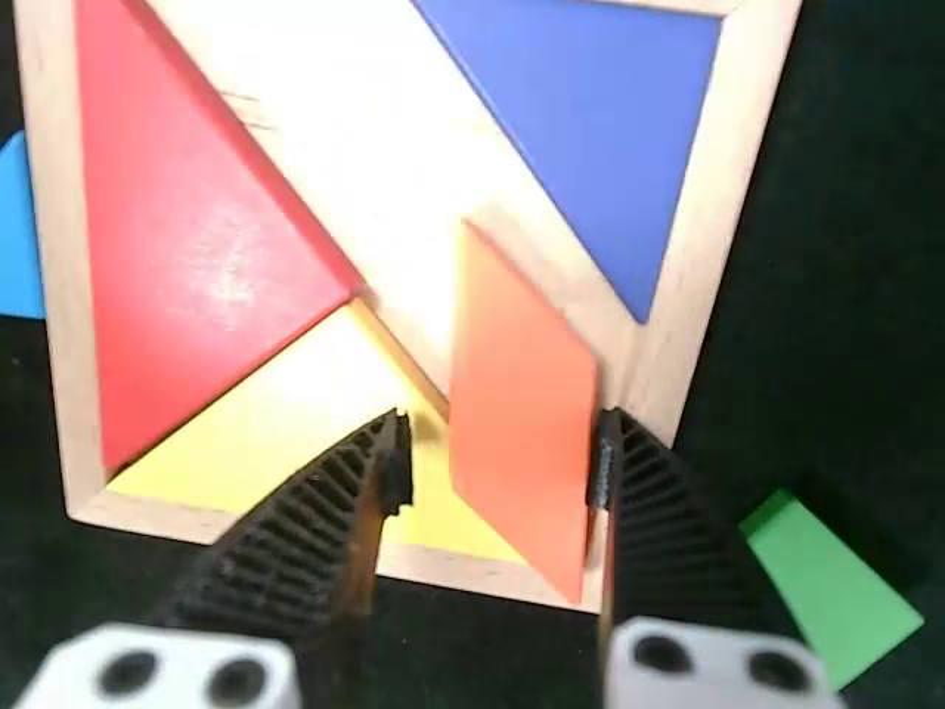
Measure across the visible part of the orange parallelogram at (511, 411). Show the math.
Real size ≈ 2.8 cm
Endpoints: (449, 407), (596, 417)
Size in the image = √((596 - 449)² + (417 - 407)²) = 147 px
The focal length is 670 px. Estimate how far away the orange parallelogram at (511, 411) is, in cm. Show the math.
Distance from the camera = focal length × real size / size in the image = 670 × 2.8 / 147 = 12.8 cm
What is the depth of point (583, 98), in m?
0.108
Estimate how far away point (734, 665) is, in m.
0.073
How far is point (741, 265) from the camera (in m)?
0.118
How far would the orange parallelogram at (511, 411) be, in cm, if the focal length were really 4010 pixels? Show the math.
Distance from the camera = focal length × real size / size in the image = 4010 × 2.8 / 147 = 76.4 cm
